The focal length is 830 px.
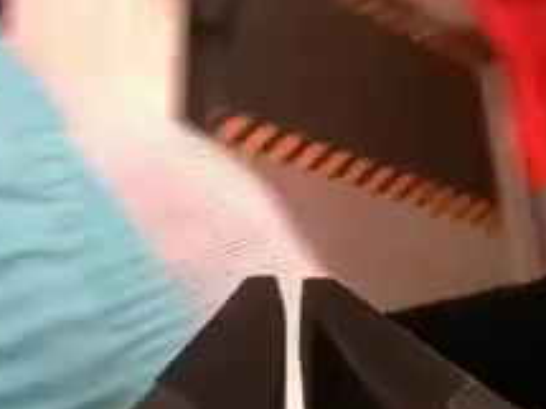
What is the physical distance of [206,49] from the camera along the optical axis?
1.206 ft

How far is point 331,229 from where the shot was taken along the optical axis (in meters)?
1.658

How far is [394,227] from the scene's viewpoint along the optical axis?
70.66 inches

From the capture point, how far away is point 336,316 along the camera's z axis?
9.3cm

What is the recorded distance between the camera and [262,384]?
7.5cm

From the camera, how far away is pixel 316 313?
96 mm

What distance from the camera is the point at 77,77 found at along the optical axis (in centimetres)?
31.3
